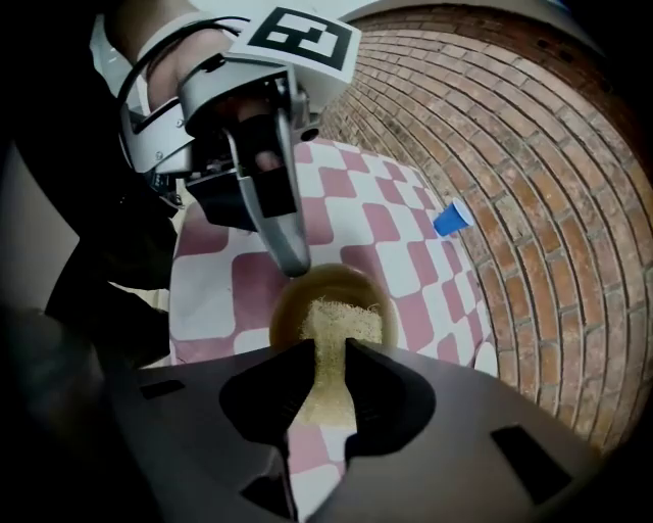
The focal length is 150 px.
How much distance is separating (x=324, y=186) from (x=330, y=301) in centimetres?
22.1

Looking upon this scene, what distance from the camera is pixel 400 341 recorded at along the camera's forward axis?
19.7cm

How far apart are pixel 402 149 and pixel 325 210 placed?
0.58 meters

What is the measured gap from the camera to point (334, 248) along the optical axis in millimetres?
221

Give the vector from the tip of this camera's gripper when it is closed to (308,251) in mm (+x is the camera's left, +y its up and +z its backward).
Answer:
(6, 62, -3)

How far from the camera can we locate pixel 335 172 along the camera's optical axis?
296 millimetres

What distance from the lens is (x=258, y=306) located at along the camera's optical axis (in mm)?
162

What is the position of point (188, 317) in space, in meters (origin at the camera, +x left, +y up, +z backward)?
(0.154, -0.059, -0.132)

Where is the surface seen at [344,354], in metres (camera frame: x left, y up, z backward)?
(-0.013, -0.071, -0.110)

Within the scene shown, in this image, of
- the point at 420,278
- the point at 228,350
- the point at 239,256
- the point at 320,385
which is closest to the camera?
the point at 320,385

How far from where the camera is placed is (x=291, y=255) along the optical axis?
105 mm

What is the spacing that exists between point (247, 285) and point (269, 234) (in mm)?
103

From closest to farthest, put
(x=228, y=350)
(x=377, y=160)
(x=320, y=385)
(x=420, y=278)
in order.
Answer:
(x=320, y=385) < (x=228, y=350) < (x=420, y=278) < (x=377, y=160)

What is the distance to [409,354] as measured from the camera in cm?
7.1

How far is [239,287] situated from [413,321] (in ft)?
0.83

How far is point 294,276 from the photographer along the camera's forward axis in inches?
4.55

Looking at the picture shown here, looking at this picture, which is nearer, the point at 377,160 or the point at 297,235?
the point at 297,235

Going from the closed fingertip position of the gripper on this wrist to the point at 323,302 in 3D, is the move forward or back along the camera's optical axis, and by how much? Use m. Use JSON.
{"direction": "forward", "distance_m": 0.029}

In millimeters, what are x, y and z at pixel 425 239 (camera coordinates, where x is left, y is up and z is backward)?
(-220, 54, -308)

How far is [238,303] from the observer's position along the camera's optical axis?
6.15 inches

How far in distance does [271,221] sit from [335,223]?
0.16 meters

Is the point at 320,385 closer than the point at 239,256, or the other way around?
the point at 320,385

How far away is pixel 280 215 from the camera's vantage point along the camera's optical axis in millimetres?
88

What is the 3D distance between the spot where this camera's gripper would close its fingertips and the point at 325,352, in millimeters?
18

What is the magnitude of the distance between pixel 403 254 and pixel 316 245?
0.529 ft

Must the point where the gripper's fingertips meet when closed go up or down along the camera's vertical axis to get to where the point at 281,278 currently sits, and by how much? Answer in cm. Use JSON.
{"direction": "up", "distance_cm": 3.6}

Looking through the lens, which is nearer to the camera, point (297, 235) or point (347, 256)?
point (297, 235)
